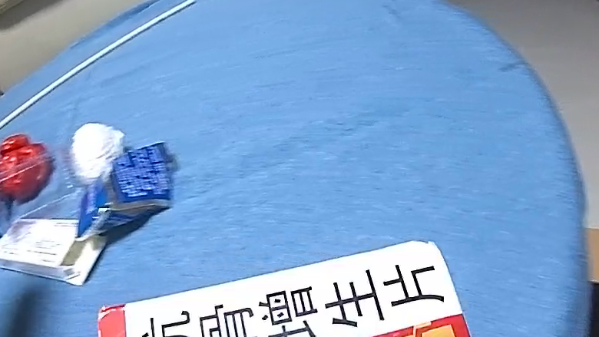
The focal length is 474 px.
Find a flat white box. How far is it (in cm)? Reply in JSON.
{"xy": [47, 249], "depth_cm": 32.5}
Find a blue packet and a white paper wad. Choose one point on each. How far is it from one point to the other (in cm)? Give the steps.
Blue packet: pixel (138, 182), depth ≈ 34.0 cm
White paper wad: pixel (96, 146), depth ≈ 37.1 cm
Gap in the image plane ≈ 6.1 cm
Depth gap = 37.1 - 34.0 = 3.1 cm
Straight-line distance = √(gap in the image plane² + depth gap²) = √(6.1² + 3.1²) = 6.8 cm
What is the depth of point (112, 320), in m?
0.101
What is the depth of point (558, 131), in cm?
28.9
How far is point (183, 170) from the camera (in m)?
0.369
